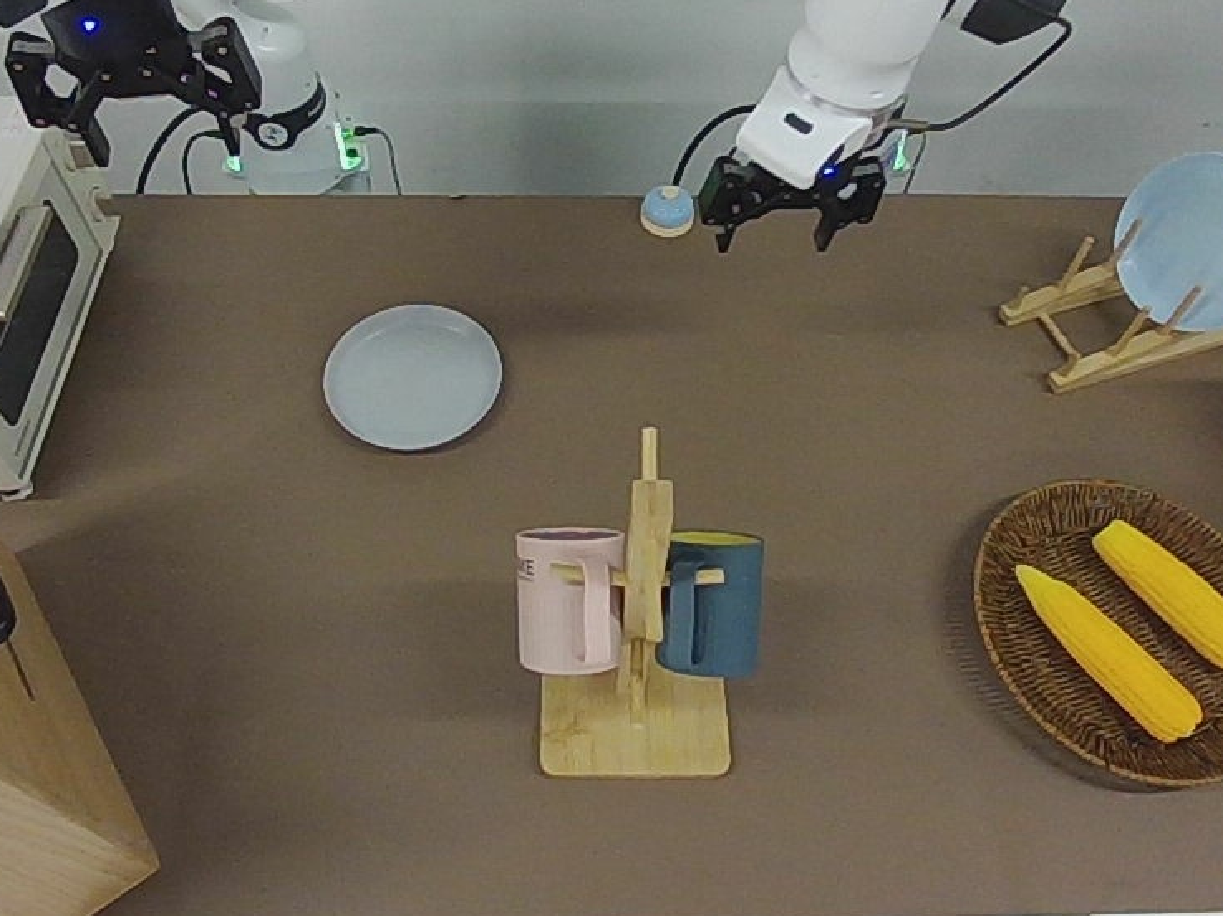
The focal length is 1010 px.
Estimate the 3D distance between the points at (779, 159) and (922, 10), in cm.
13.3
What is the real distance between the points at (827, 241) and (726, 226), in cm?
10.3
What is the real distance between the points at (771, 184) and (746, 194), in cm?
3.8
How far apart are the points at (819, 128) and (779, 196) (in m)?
0.115
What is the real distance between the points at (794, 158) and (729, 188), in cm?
11.2
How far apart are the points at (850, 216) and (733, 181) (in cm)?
13.1
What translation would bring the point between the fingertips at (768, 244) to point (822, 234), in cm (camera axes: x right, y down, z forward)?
4.6, -0.7, -1.4
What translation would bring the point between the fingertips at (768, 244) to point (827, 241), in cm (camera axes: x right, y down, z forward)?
5.1, -0.1, -1.5
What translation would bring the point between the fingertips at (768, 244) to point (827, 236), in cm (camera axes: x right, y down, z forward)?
4.9, -0.4, -2.2
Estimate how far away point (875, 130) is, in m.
0.745
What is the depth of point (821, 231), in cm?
91.3
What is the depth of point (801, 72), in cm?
71.5
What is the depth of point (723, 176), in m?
0.824
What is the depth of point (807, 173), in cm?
71.5
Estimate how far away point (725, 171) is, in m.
0.824
